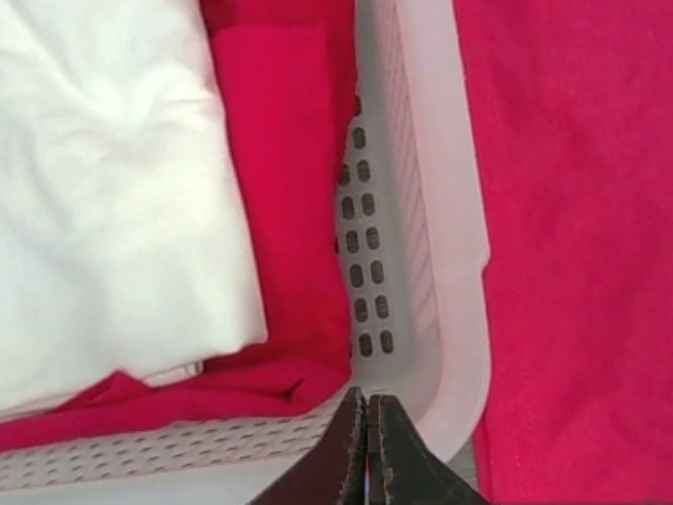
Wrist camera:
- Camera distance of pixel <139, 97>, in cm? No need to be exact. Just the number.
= 29
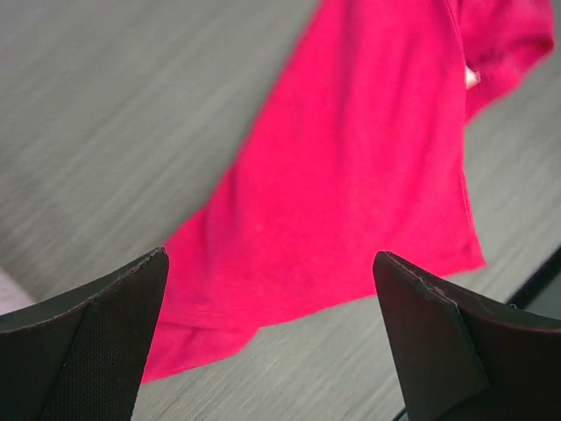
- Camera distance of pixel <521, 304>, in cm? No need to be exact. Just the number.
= 34
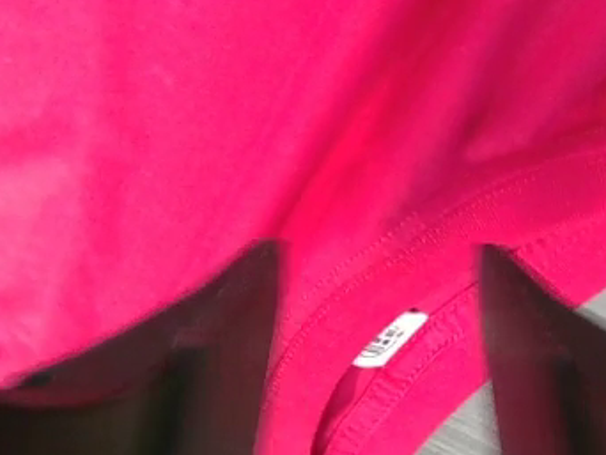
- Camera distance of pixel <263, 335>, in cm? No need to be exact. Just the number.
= 13
